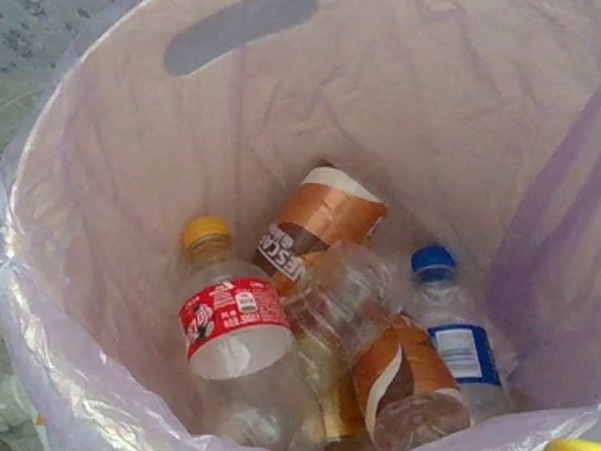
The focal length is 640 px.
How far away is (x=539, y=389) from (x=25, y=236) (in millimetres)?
300

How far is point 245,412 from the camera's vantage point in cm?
36.1

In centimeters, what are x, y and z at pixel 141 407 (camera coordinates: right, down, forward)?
(-5.1, 5.9, 19.9)

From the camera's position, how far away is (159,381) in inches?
14.14

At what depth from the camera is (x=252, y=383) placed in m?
0.356

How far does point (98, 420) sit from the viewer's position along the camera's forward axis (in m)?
0.196

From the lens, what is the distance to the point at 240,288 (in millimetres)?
358

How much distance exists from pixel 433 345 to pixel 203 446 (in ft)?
0.906

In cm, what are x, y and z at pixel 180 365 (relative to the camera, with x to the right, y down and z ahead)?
(-7.3, 8.4, 37.9)

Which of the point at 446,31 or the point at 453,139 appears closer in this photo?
the point at 446,31

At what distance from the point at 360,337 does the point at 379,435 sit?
0.197 ft

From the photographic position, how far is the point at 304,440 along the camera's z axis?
0.363m

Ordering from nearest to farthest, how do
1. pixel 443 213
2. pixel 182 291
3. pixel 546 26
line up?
pixel 546 26
pixel 182 291
pixel 443 213

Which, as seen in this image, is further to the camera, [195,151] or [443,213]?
[443,213]

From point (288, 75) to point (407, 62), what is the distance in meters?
0.068

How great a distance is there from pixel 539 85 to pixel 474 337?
18.9cm

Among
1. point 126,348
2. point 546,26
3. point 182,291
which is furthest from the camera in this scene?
point 182,291

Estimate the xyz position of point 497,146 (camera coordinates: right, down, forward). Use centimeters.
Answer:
(11.0, -4.5, 37.9)

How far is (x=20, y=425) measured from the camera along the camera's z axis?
1.703 feet

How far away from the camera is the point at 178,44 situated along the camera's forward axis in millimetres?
331

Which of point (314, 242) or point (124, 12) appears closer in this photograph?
point (124, 12)

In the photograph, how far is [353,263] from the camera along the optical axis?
1.335 ft

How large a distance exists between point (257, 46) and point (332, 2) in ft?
0.154
